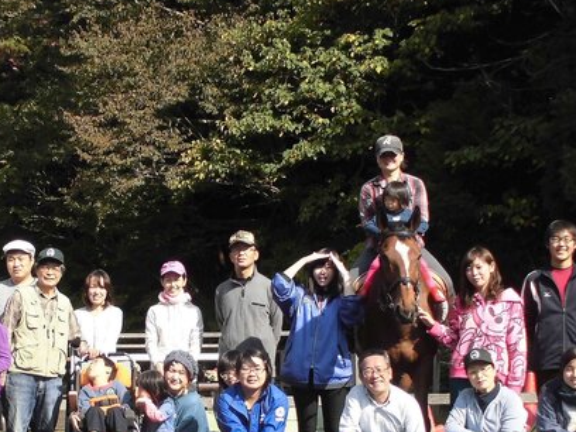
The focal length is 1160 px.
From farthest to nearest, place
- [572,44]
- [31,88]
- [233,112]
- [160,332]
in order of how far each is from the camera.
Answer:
[31,88] > [233,112] > [572,44] > [160,332]

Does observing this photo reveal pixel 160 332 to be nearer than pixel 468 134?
Yes

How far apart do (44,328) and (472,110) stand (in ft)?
39.2

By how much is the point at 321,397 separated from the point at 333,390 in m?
0.35

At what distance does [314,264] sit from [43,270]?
1.86 m

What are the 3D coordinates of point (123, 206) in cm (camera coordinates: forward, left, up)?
(2201, 312, 18)

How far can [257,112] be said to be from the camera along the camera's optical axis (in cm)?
1969

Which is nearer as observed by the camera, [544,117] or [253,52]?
[544,117]

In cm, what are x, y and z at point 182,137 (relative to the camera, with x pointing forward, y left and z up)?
(2107, 190, 142)

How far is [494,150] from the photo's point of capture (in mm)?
17423

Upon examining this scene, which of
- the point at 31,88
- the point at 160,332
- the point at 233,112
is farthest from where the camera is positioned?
the point at 31,88

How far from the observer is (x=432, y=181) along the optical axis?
18180 mm

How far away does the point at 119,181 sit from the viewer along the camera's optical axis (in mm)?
21294

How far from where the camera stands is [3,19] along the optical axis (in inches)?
970

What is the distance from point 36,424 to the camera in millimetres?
7940

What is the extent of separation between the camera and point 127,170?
21.6 meters

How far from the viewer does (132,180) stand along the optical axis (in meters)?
21.3

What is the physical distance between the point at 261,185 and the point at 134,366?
12.6 meters

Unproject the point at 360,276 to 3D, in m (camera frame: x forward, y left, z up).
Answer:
(7.81, -0.48, -0.40)

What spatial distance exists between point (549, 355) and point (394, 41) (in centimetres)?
1291

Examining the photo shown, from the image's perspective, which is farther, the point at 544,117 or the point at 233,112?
the point at 233,112

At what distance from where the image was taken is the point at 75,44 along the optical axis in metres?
22.1

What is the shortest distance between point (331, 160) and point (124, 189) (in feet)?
12.7
